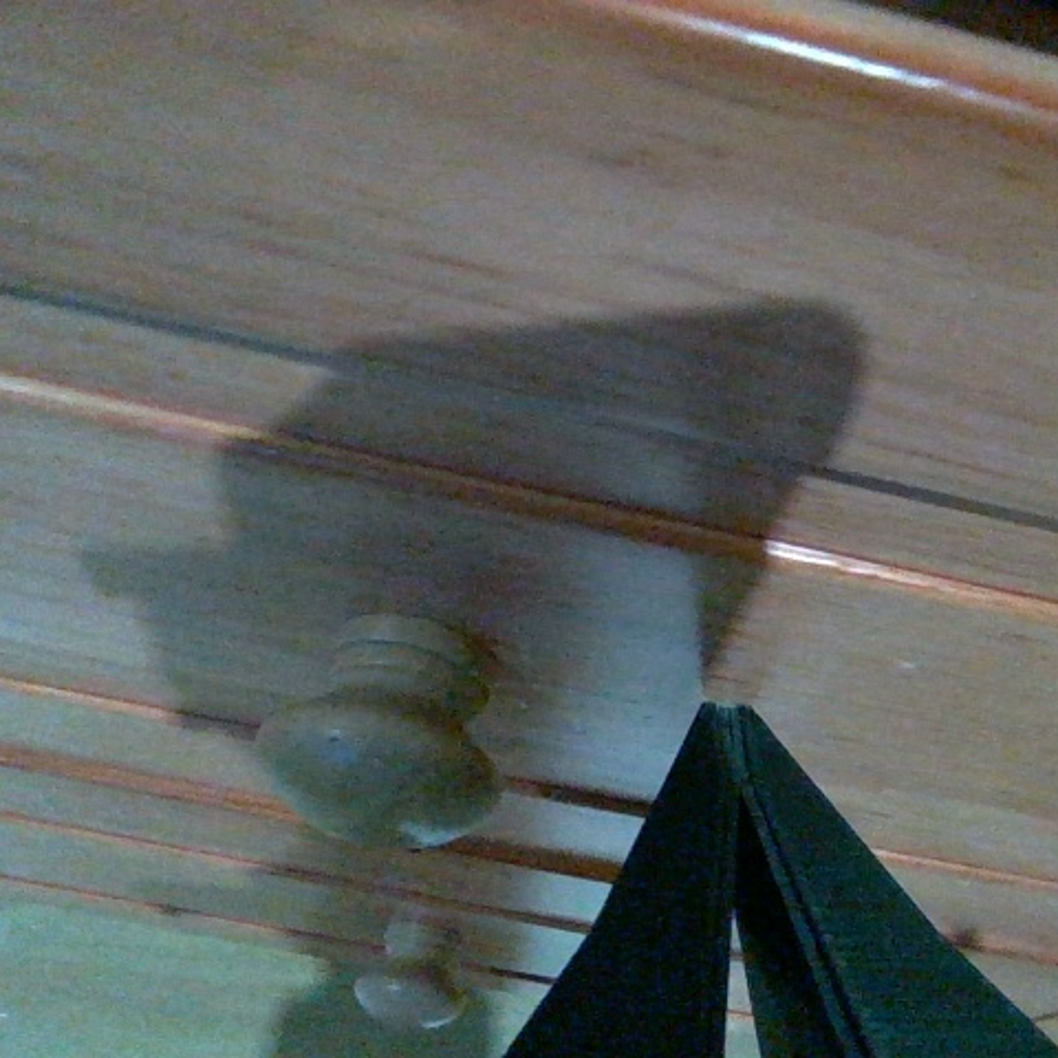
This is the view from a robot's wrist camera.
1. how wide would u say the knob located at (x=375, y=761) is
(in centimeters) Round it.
2 centimeters
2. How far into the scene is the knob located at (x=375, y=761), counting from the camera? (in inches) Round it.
3 inches
